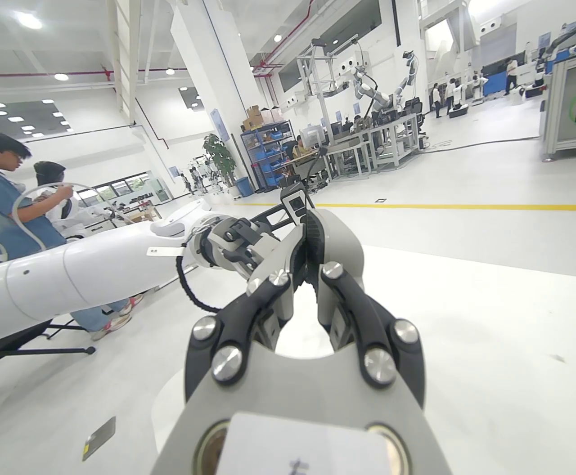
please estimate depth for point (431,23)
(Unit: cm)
486.0 cm

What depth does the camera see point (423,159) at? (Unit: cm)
361.2 cm

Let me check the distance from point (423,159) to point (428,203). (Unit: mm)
1846 mm

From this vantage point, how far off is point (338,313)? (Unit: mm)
80 mm

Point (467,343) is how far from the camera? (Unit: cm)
31.1 cm

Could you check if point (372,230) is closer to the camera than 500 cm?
Yep

